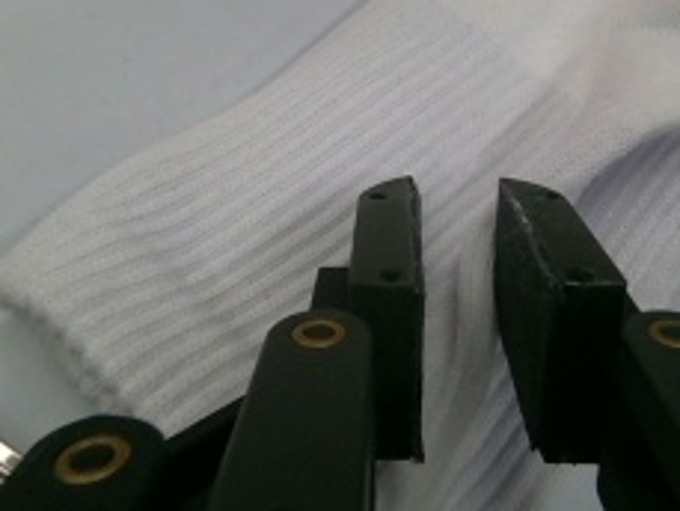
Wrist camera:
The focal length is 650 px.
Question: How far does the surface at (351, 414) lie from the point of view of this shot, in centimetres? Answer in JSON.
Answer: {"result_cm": 6.2}

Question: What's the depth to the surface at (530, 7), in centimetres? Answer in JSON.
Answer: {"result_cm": 12.9}

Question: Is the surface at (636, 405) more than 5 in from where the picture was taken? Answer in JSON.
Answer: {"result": false}

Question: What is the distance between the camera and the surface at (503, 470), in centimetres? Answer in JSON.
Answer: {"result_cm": 9.2}

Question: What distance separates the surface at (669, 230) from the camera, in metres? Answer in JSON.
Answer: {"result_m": 0.113}

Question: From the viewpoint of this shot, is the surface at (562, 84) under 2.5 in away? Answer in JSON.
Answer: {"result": false}

